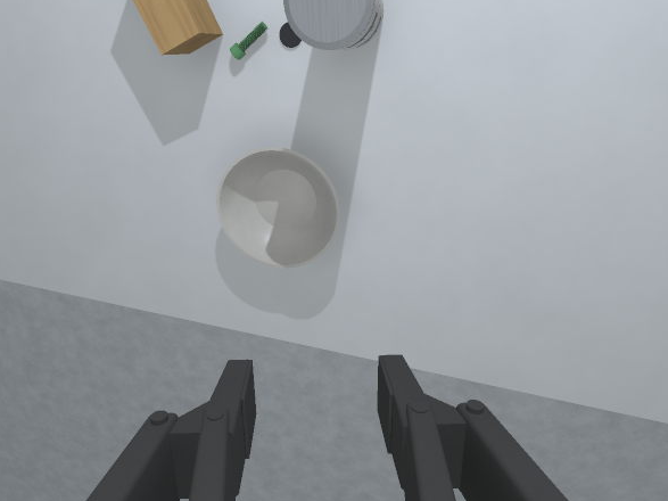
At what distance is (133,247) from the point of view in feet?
1.648

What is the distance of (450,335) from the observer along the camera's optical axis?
49.1 centimetres

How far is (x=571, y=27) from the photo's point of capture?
0.364 meters

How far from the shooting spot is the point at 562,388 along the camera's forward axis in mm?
498

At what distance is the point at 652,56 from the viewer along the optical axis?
36.4 centimetres

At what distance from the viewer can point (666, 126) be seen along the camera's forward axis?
38.3 centimetres

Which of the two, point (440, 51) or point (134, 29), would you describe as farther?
point (134, 29)

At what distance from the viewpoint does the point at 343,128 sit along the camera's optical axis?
1.371 feet

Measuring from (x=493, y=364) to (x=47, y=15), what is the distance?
1.849ft

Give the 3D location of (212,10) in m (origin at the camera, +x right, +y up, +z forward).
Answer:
(-0.106, 0.208, 0.393)

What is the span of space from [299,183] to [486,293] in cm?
21.8

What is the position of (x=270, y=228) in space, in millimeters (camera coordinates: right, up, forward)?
(-66, 23, 462)

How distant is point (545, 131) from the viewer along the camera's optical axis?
0.396m

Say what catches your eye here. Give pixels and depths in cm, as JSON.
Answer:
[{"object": "can", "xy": [332, 0], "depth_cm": 25.8}, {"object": "bolt", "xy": [247, 41], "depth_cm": 39.0}, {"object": "coin", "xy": [288, 37], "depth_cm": 39.1}]

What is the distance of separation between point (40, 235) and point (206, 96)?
0.271 metres

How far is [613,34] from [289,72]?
10.24 inches
